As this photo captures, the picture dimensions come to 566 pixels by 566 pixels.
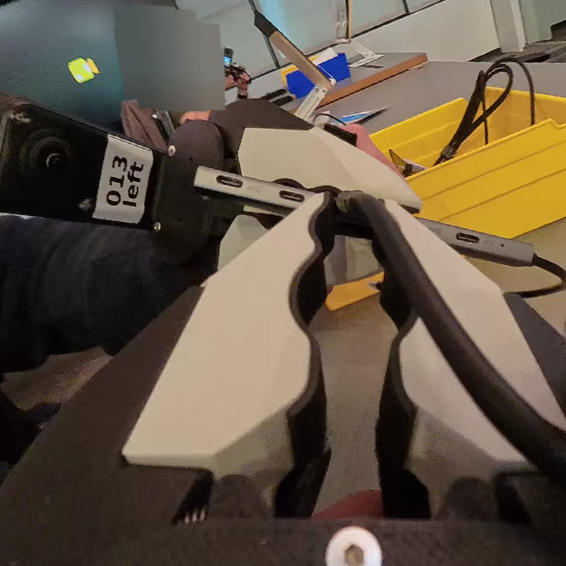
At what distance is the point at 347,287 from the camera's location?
426mm

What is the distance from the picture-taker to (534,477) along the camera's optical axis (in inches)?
2.36

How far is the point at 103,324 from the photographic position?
402 mm

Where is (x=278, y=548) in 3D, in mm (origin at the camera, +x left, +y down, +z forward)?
(0, 29, 54)

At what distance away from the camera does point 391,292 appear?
106 millimetres

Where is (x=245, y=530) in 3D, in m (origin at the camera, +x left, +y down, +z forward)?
(0.003, 0.028, 0.056)

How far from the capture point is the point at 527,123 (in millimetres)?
443

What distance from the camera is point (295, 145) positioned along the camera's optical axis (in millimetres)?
181

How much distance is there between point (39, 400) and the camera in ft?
7.42

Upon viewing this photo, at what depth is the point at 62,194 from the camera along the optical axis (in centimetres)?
20.7

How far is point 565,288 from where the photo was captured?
0.32m
